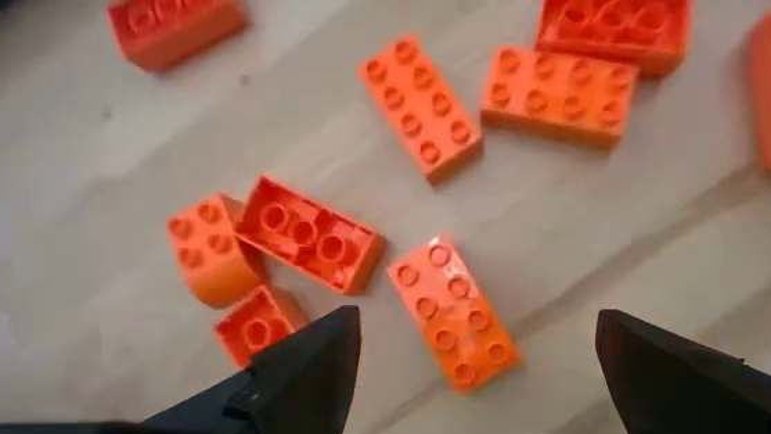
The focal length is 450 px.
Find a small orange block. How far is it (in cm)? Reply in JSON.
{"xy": [474, 347], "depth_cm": 19.4}
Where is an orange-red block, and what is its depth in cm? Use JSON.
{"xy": [165, 29], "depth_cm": 23.0}
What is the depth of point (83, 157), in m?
0.253
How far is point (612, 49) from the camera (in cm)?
19.7
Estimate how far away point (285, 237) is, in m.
0.216
